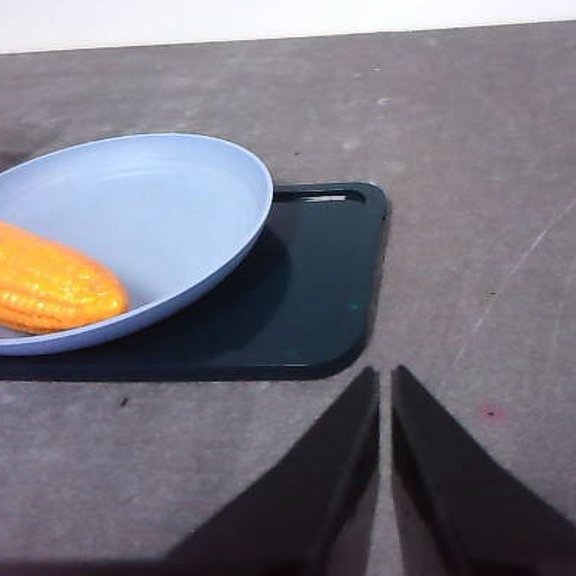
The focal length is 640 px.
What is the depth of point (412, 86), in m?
0.569
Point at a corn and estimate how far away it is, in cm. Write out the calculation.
Position in the image: (13, 273)
Opposite edges: (0, 323), (32, 233)
Size in the image = sqrt((32 - 0)**2 + (323 - 233)**2) = 96 px
Physical size ~ 4.6 cm
Distance = focal length * physical size / size in the image = 640 * 4.6 / 96 = 30.7 cm
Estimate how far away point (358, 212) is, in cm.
39.8
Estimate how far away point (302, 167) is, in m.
0.459
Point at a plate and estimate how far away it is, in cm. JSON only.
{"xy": [157, 196], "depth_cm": 41.9}
